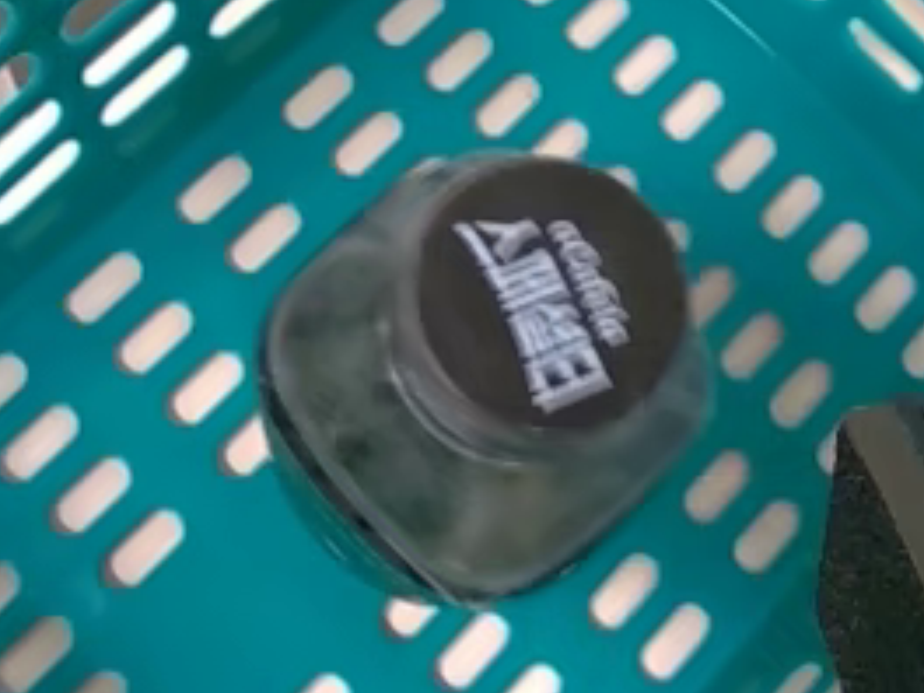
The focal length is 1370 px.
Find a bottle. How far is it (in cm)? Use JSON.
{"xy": [481, 369], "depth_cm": 17.7}
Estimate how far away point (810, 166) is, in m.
0.377
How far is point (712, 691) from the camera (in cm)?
33.6
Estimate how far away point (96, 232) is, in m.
0.341
